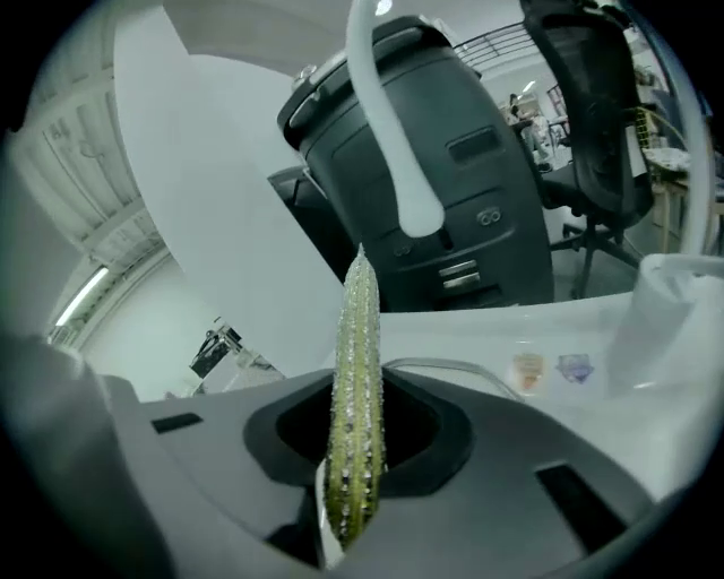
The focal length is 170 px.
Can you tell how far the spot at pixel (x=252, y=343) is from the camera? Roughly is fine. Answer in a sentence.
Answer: The z-distance from the camera to the spot at pixel (x=252, y=343) is 27 cm.
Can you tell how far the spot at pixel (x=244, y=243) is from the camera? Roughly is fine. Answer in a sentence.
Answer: The z-distance from the camera to the spot at pixel (x=244, y=243) is 28 cm.
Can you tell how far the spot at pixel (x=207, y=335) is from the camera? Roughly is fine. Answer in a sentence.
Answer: The z-distance from the camera to the spot at pixel (x=207, y=335) is 114 cm.
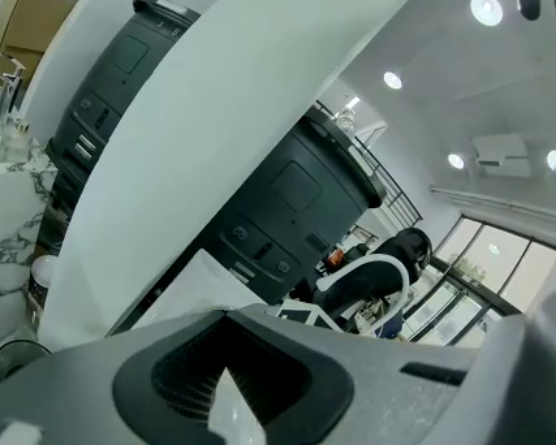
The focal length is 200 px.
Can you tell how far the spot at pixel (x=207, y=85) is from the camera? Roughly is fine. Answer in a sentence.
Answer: The z-distance from the camera to the spot at pixel (x=207, y=85) is 23 cm.
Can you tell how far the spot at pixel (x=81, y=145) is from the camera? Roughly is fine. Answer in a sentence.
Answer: The z-distance from the camera to the spot at pixel (x=81, y=145) is 49 cm.
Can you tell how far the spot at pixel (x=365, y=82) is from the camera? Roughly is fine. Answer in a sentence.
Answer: The z-distance from the camera to the spot at pixel (x=365, y=82) is 441 cm.
